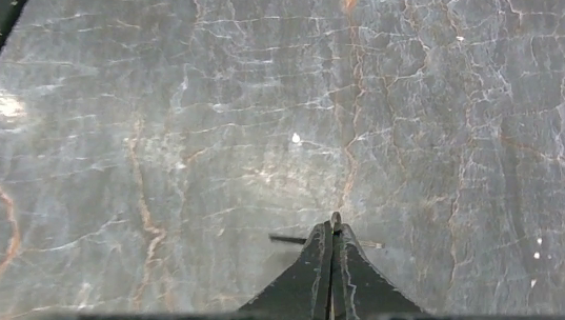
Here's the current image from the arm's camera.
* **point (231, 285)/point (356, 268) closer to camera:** point (356, 268)
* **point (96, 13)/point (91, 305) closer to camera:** point (91, 305)
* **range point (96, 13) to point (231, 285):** 6.4 inches
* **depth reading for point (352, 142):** 9.0 inches
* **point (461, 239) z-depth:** 8.3 inches
